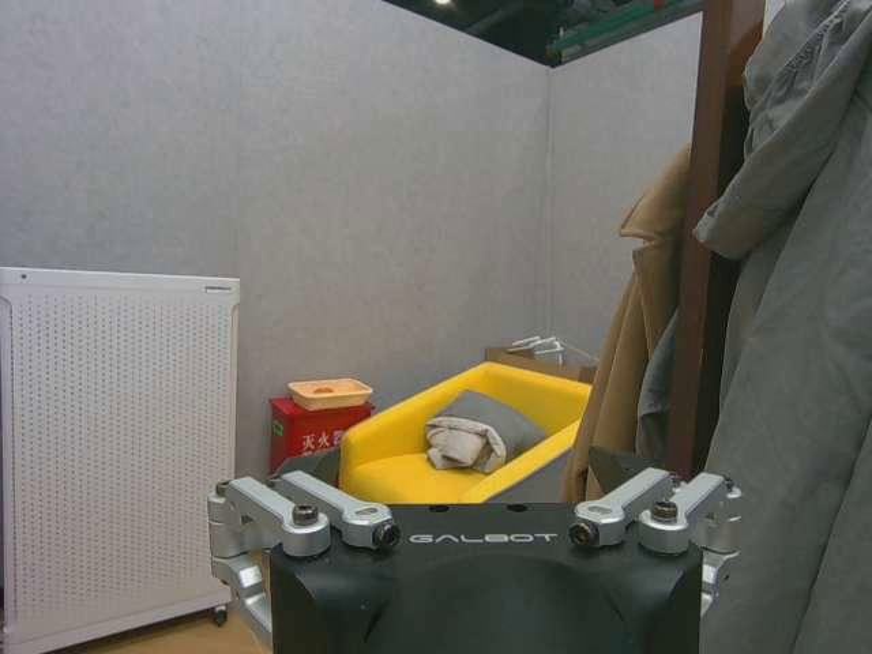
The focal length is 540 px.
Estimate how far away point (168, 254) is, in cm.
182.1
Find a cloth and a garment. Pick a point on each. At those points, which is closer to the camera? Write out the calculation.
Cloth: at (480, 432), depth ≈ 189.2 cm
Garment: at (795, 98), depth ≈ 37.2 cm
Depths: 37.2 < 189.2
Answer: garment
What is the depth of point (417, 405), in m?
2.136
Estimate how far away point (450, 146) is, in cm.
244.1
